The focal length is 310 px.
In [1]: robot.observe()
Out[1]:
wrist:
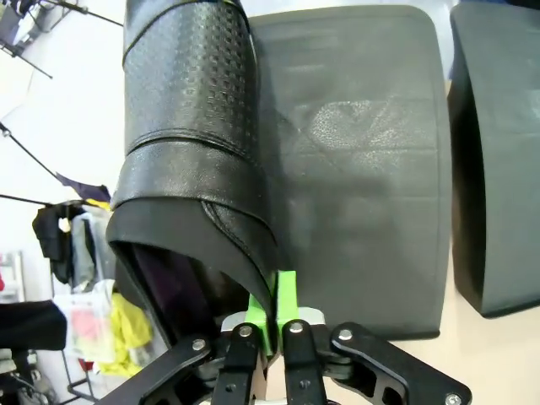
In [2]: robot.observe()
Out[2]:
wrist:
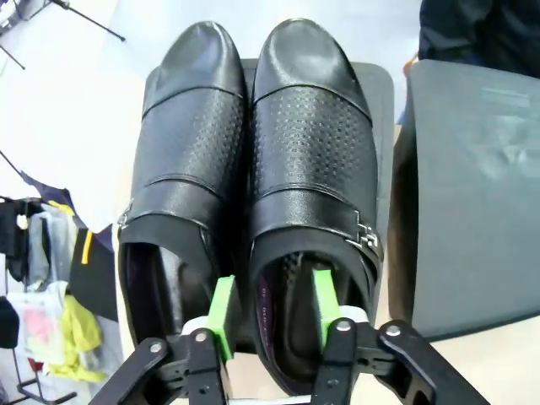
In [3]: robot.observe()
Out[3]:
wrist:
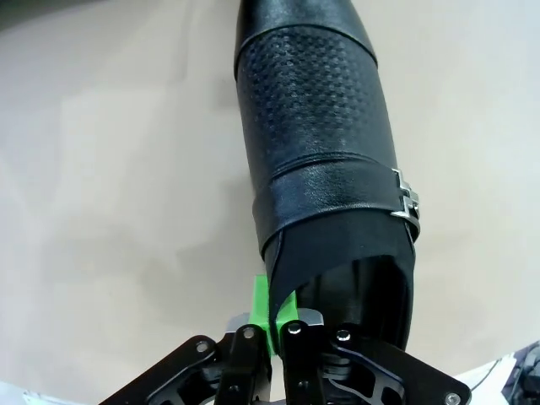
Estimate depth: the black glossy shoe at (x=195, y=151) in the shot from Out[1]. Close to 11.9 centimetres.
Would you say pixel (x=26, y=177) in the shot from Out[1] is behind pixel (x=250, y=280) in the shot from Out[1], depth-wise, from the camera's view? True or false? true
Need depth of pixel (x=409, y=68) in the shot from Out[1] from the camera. That's 18.3 centimetres.
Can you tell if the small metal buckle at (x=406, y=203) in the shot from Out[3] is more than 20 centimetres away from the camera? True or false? false
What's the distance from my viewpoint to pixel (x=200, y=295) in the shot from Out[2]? It's about 18.6 centimetres away.
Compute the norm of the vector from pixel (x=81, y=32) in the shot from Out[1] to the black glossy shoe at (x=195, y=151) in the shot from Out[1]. Roughly 248.2 centimetres in a straight line.
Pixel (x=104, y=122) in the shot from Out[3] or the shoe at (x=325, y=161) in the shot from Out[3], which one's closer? The shoe at (x=325, y=161) in the shot from Out[3] is the nearer one.
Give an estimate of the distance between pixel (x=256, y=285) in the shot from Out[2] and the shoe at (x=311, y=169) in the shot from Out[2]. ~6.9 centimetres
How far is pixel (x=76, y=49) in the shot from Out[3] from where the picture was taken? Estimated at 16.0 centimetres.
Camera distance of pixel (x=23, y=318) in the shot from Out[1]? 95.2 centimetres from the camera.
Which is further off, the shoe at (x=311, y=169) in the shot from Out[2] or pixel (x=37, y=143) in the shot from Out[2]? I'd go with pixel (x=37, y=143) in the shot from Out[2].
